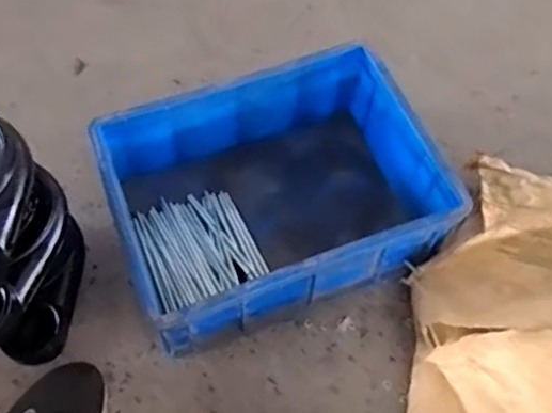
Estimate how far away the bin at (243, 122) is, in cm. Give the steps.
Edge pixels: (131, 283), (450, 164)
Physical span: about 45.5 cm
Span in the image = sqrt((450 - 131)^2 + (283 - 164)^2) = 340 px
Focal length: about 640 px
Depth = focal length * physical span / span in the image = 640 * 45.5 / 340 = 85.6 cm
